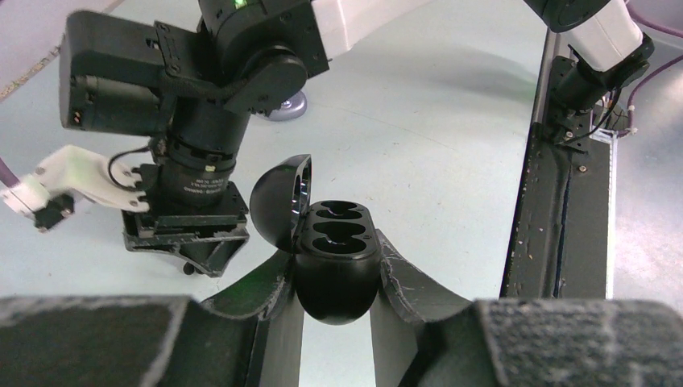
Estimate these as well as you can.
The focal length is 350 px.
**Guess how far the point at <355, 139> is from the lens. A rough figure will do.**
About 50 cm.

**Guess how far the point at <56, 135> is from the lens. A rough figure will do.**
About 46 cm.

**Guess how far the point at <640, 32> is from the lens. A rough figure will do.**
About 41 cm.

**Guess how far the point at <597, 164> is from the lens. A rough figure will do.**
About 51 cm.

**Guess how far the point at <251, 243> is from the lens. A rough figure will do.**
About 41 cm.

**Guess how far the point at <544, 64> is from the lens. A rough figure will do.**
About 61 cm.

